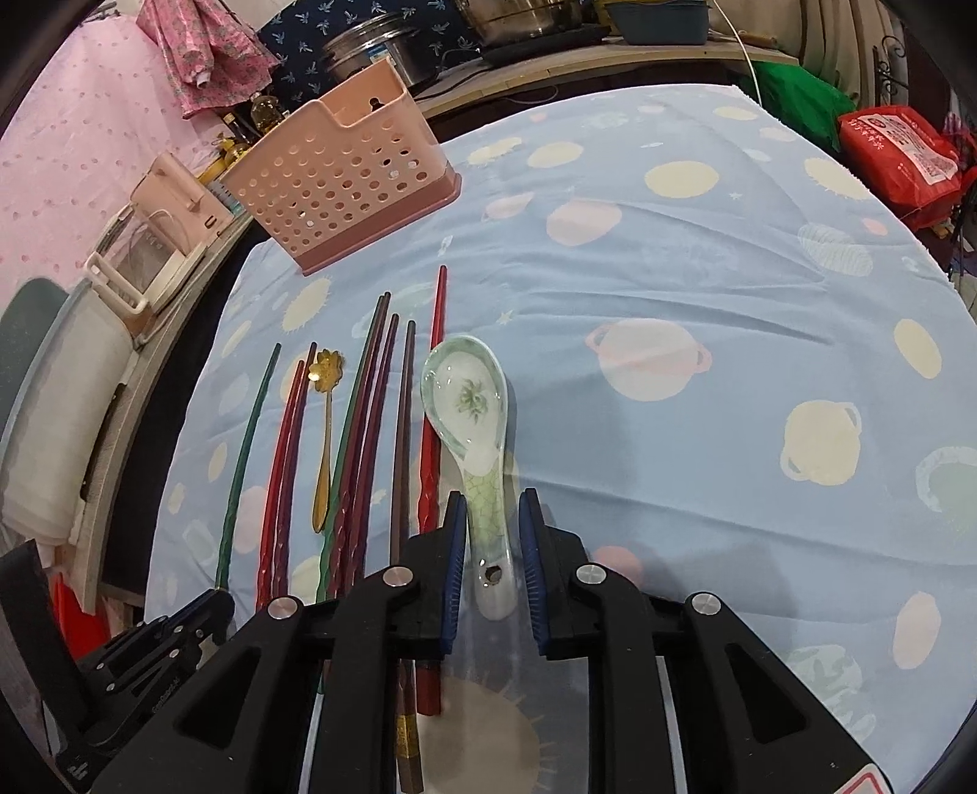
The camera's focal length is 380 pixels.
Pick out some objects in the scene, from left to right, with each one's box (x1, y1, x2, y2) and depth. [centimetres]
green chopstick: [215, 343, 281, 591]; 18.6 cm
pink plastic basket: [222, 59, 461, 275]; 24.8 cm
red chopstick: [255, 362, 305, 612]; 16.6 cm
red chopstick: [271, 342, 317, 599]; 16.2 cm
gold spoon: [308, 350, 344, 533]; 22.1 cm
red chopstick: [327, 292, 390, 599]; 17.5 cm
red chopstick: [341, 313, 399, 592]; 15.2 cm
red chopstick: [416, 265, 447, 716]; 11.0 cm

